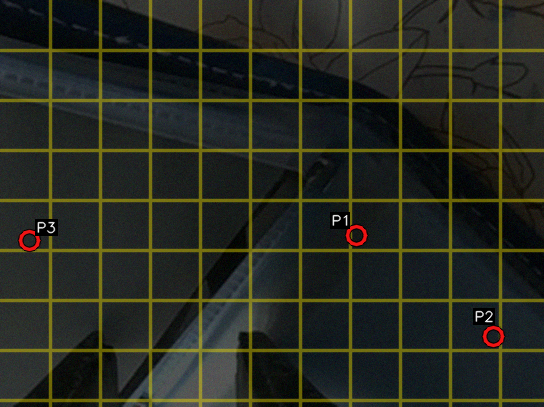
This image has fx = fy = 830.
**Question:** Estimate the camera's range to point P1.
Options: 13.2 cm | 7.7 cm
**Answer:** 13.2 cm

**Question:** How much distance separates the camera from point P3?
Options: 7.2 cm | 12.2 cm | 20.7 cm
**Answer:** 12.2 cm

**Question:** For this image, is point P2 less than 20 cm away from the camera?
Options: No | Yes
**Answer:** Yes

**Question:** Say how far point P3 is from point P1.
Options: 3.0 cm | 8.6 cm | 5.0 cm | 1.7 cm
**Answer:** 5.0 cm

